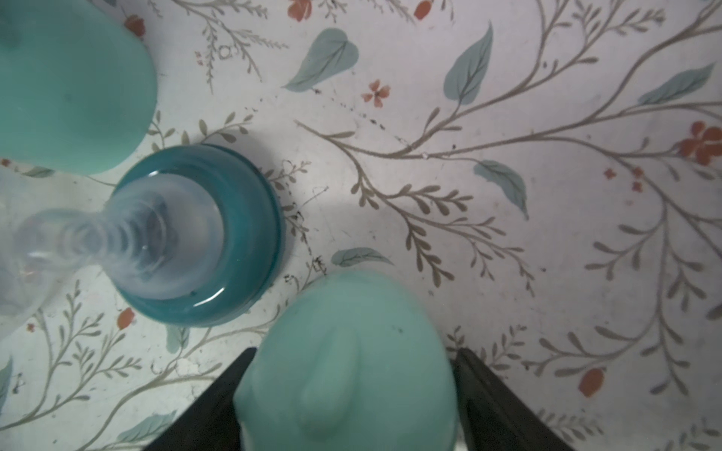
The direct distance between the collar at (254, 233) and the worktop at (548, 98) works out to 0.124 m.
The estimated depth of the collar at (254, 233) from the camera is 0.090 m.
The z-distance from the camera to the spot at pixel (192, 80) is 0.112 m.
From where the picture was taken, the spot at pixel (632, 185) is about 0.098 m away.
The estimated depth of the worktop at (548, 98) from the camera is 0.101 m.
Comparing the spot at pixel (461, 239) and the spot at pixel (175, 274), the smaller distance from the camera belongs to the spot at pixel (175, 274).
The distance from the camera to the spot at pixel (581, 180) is 0.099 m.
